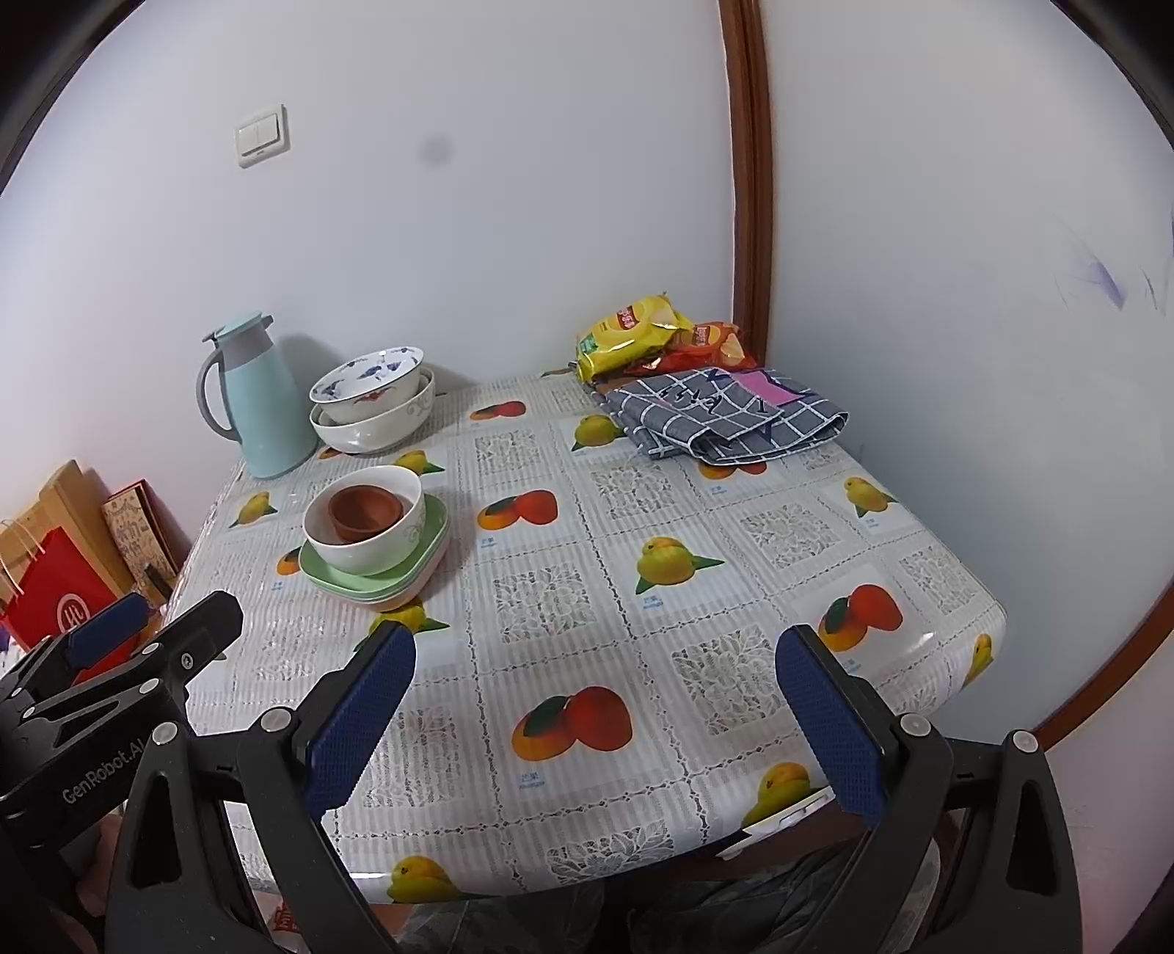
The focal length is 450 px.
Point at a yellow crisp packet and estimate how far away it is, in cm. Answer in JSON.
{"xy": [642, 329], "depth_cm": 63.0}
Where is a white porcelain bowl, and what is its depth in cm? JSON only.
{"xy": [381, 432], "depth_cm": 53.9}
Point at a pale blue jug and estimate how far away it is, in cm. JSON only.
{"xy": [266, 409], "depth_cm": 51.3}
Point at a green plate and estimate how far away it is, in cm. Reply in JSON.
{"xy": [360, 591], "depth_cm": 36.9}
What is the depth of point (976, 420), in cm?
40.0
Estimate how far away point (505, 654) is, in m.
0.33
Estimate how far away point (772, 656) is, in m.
0.31
